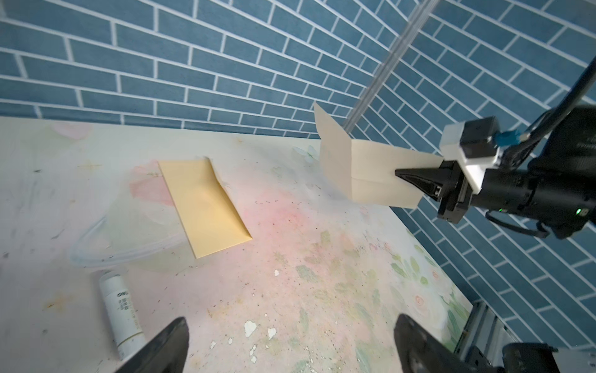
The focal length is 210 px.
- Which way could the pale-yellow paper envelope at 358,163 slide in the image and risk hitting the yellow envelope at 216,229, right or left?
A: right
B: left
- B
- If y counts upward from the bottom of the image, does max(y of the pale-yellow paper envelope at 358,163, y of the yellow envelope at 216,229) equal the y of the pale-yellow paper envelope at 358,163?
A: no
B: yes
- B
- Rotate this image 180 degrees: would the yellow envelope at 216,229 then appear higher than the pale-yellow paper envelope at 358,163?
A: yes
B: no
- A
